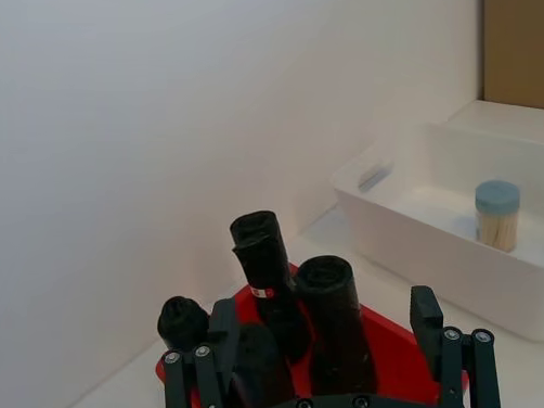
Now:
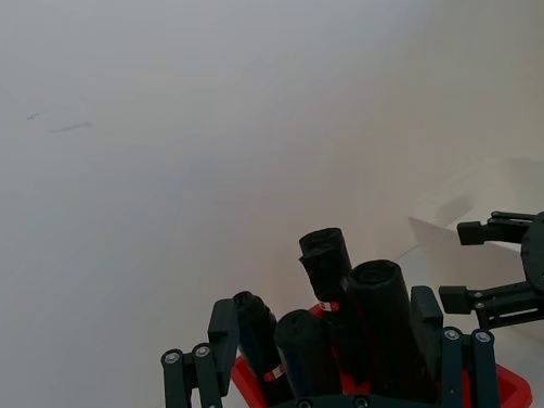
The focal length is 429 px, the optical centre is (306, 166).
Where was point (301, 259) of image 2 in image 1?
[235, 250]
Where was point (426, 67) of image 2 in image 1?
[348, 24]
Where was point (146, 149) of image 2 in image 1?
[30, 124]
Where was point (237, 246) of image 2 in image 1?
[151, 228]
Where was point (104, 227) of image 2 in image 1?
out of view
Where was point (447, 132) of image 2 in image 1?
[364, 93]
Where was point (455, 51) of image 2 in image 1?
[377, 7]
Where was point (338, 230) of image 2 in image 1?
[272, 214]
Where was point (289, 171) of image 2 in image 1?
[207, 141]
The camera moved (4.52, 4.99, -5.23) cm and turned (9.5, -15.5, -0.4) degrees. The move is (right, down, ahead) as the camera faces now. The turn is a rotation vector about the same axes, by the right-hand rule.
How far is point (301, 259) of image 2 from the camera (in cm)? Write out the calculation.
Match in image 1: (235, 250)
Lens distortion: small
With the camera's turn undone = (235, 250) rotated by (-9.5, 15.5, 0.4) degrees = (351, 326)
Shift in y = 326 − 259 = 67 px
Pixels from centre = 326 − 166 = 160 px
Depth = (focal length × move down − pixels from centre × move ahead) / shift = (429 × 4.99 − 160 × (-5.23)) / 67 = (2140.71 − (-836.8)) / 67 = 2977.51 / 67 = 44.4 cm
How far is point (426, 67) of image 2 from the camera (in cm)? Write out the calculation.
Match in image 1: (348, 24)
Lens distortion: small
With the camera's turn undone = (348, 24) rotated by (-9.5, 15.5, 0.4) degrees = (468, 94)
Shift in x = 468 − 426 = 42 px
Pixels from centre = 468 − 306 = 162 px
Depth = (focal length × move right − pixels from centre × move ahead) / shift = (429 × 4.52 − 162 × (-5.23)) / 42 = (1939.08 − (-847.26)) / 42 = 2786.34 / 42 = 66.3 cm
